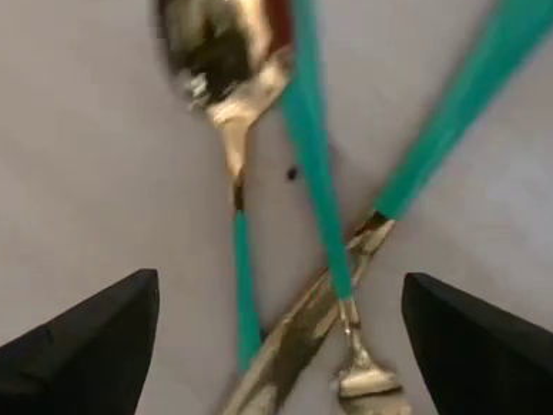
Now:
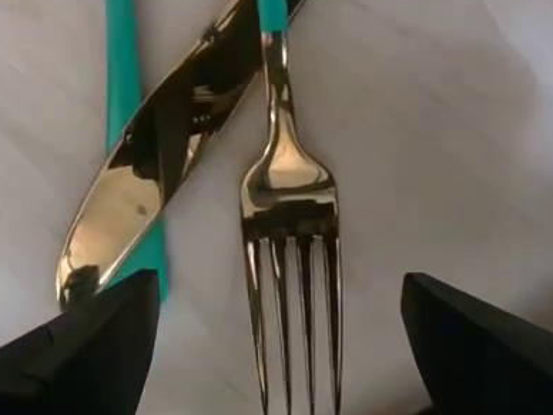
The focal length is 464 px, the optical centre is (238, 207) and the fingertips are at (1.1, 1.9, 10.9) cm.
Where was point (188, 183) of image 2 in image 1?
[292, 393]
